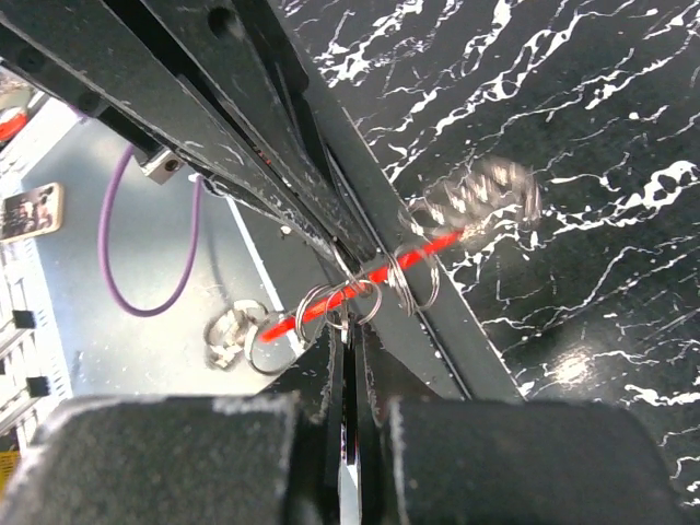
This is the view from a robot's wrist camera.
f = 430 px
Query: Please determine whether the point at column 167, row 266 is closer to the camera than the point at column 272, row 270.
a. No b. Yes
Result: a
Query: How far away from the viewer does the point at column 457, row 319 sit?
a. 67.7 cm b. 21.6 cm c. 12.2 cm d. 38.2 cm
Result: d
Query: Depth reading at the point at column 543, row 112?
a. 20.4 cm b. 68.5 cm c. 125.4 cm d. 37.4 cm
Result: d
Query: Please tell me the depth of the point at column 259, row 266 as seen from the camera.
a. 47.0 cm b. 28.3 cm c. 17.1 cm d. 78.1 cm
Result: a
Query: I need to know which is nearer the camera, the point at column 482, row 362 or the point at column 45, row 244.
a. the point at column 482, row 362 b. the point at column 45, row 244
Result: a
